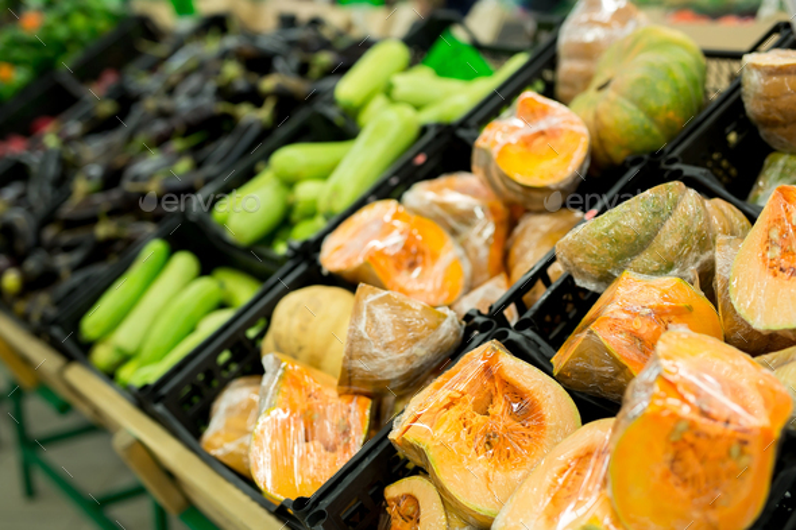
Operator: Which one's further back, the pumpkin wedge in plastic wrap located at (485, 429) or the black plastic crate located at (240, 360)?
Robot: black plastic crate
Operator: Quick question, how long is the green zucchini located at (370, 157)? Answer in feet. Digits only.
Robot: 1.0
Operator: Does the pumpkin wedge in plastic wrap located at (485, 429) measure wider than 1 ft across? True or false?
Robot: False
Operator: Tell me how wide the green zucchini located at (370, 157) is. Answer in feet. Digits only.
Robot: 0.3
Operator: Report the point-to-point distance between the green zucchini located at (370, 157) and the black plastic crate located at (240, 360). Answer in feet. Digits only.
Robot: 1.7
